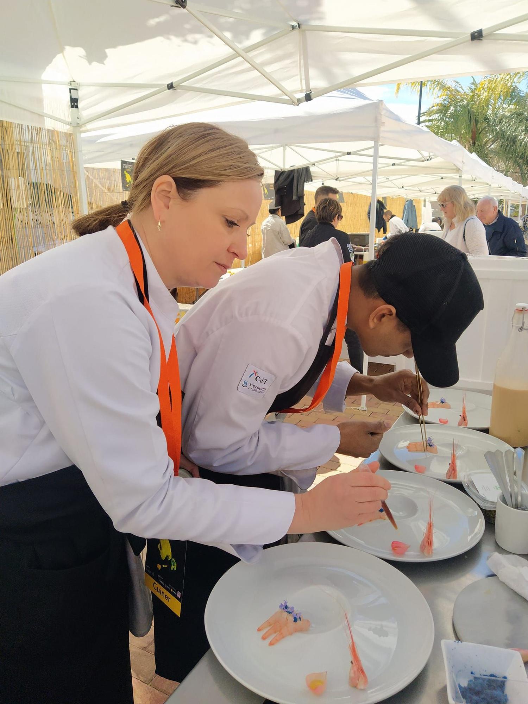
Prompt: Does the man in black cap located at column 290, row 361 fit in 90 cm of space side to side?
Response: yes

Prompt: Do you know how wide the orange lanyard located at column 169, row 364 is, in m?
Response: Maybe 0.025 m.

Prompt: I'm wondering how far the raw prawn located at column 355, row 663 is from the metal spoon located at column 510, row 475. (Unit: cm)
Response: I'd say 44.5 cm.

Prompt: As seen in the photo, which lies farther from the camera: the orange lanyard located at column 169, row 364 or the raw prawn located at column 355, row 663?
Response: The orange lanyard is further.

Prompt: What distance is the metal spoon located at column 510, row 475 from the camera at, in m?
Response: Maybe 1.185 m.

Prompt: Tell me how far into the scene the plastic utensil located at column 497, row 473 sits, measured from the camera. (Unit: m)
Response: 1.191 m from the camera.

